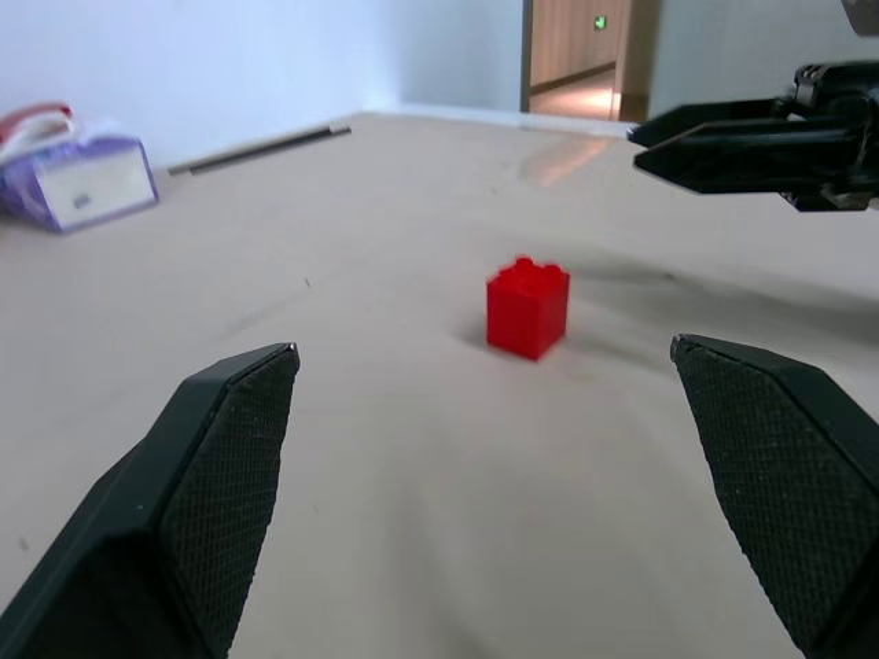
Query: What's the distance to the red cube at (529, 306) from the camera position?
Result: 24.6 cm
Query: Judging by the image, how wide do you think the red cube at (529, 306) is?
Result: 4.0 cm
